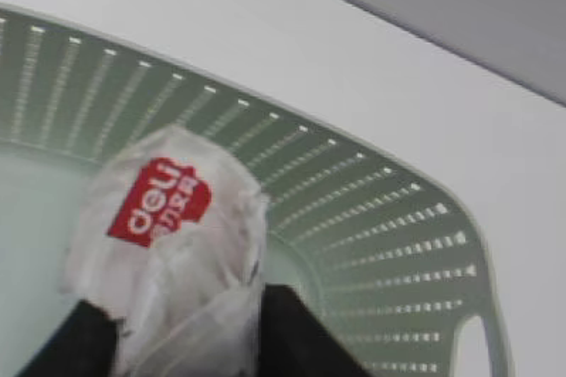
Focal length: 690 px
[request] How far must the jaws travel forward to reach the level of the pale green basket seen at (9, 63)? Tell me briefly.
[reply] About 11.7 cm.
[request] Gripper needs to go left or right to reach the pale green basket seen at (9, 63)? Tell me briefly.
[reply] From what I can see, left.
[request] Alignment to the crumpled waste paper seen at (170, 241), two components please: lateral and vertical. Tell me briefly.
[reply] Just 0.3 cm left and 2.2 cm up.
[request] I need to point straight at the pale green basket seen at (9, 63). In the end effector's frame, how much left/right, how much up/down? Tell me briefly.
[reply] Go 5.4 cm left and 2.2 cm up.
